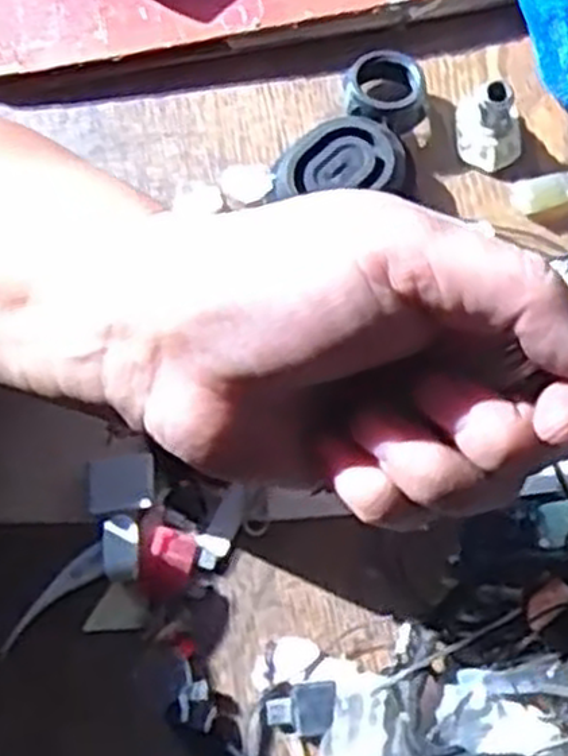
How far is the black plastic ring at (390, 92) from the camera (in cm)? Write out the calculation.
Edge pixels: (396, 51), (397, 135)
Actual size ≈ 2.8 cm
Apparent size = √((397 - 396)² + (135 - 51)²) = 84 px
Focal length ≈ 1000 px
Distance = focal length × actual size / apparent size = 1000 × 2.8 / 84 = 33.3 cm
